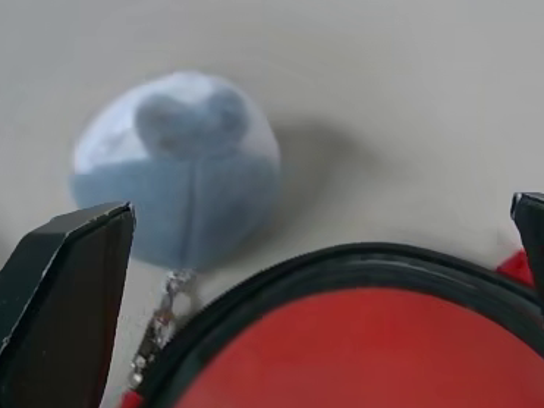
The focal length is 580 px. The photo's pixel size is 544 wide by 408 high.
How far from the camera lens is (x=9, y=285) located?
0.068 metres

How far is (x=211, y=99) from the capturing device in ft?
0.619

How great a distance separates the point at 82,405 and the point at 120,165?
125mm

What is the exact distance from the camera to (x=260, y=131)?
0.206 metres

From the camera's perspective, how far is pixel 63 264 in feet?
0.235

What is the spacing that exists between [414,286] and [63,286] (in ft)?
0.532

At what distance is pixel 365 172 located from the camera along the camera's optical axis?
0.250 meters

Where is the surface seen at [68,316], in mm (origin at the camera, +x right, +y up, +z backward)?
(-26, -14, -73)

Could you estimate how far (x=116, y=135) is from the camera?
7.64 inches

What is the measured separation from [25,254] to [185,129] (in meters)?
0.118

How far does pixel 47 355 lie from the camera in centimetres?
6.7

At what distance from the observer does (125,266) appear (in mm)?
99

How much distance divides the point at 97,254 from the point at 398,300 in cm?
14.8

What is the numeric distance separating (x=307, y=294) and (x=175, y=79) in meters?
0.092

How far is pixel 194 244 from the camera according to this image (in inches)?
8.36

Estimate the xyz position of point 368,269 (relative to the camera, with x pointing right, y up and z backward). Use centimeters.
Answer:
(3.6, -2.4, -22.0)

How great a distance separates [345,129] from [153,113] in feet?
0.343

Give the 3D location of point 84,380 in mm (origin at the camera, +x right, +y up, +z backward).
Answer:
(-25, -24, -79)
